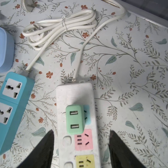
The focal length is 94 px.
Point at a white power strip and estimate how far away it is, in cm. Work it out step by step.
Pixel: (62, 94)
Endpoints: (57, 127), (96, 124)
Apparent span = √((96 − 57)² + (127 − 124)²) = 39 px
Physical span ≈ 7.7 cm
Distance = focal length × physical span ÷ apparent span = 94 × 7.7 ÷ 39 = 18.6 cm
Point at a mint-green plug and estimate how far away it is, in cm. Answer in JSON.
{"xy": [75, 119], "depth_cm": 14.2}
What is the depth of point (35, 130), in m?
0.214
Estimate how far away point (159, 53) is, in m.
0.231
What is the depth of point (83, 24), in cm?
22.6
